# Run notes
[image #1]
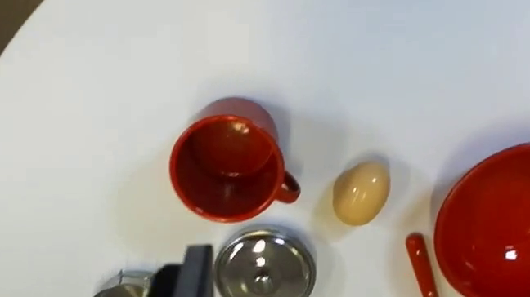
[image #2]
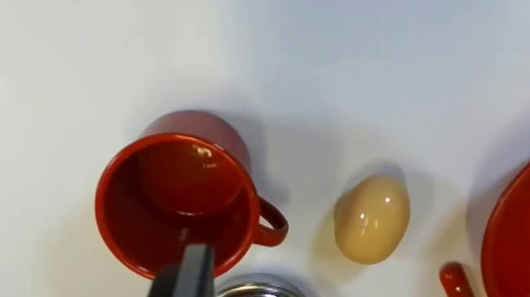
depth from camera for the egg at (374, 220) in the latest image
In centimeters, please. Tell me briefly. Roughly 37.9 centimetres from the viewpoint.
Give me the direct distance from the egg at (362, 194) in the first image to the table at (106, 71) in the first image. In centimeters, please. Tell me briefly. Best guess: 25.3 centimetres.
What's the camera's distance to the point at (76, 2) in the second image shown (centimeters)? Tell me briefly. 38.2 centimetres, roughly.
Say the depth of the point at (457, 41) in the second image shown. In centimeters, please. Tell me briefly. 38.5 centimetres from the camera.
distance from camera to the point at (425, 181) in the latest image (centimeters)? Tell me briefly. Looks like 41.2 centimetres.
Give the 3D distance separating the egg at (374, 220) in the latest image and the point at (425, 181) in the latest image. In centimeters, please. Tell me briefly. Roughly 5.7 centimetres in a straight line.
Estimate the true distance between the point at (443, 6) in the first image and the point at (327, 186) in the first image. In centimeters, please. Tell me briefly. Somewhere around 18.5 centimetres.
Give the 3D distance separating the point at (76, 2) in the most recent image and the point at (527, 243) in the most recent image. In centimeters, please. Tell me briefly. 33.9 centimetres or so.
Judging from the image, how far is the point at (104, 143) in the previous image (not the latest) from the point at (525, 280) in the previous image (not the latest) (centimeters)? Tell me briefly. ~40.7 centimetres
